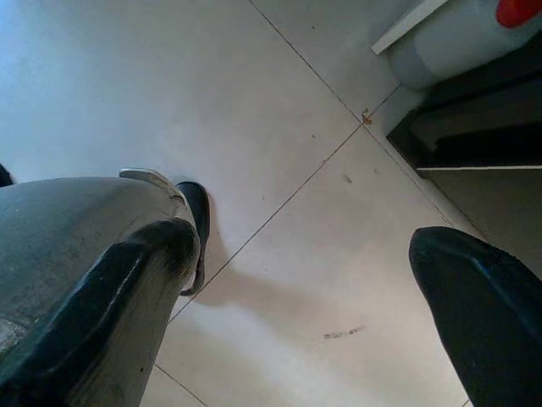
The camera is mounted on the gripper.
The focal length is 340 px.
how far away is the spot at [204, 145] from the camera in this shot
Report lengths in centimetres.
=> 60.5 cm
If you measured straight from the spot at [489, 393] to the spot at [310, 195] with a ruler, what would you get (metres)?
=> 0.574 m
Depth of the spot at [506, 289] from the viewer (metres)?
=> 0.065 m
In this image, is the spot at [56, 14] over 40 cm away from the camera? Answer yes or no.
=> yes
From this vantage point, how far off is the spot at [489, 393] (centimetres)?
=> 7.2 cm
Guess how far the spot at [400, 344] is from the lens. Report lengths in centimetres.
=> 71.6 cm
